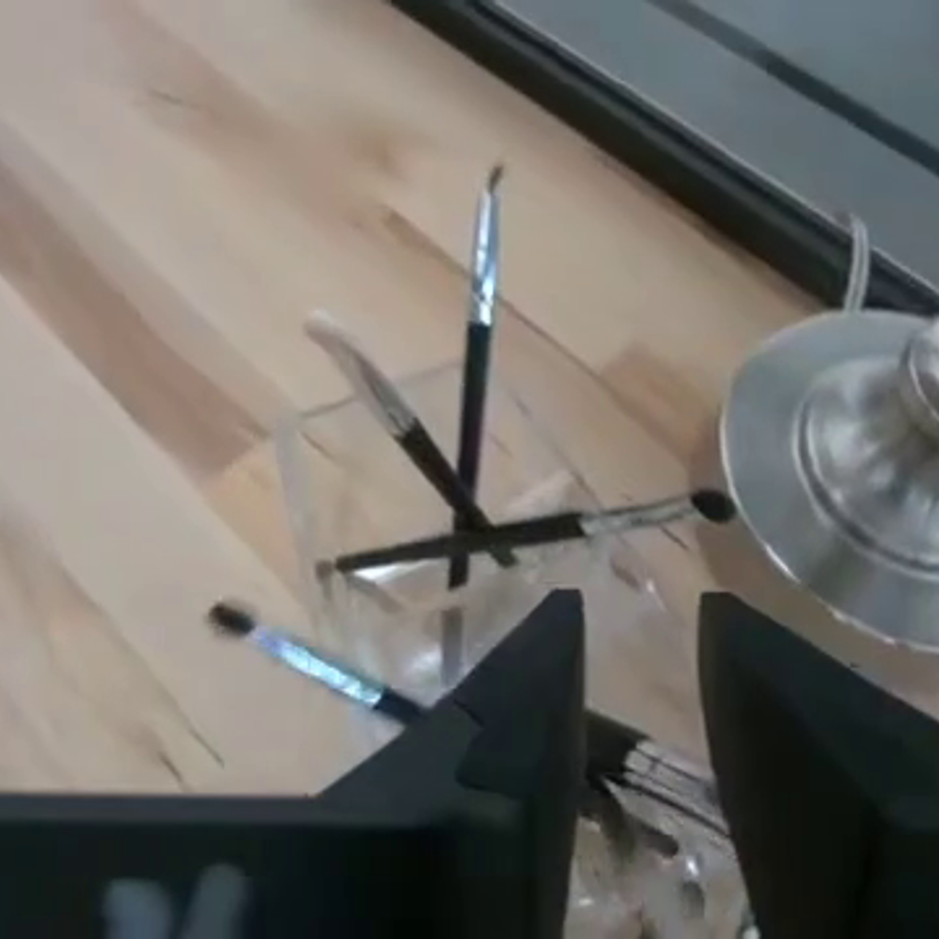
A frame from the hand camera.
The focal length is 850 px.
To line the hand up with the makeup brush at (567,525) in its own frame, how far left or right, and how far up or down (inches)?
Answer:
left: 0.4 in; down: 0.8 in
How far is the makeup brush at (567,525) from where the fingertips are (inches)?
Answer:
approx 3.0 in
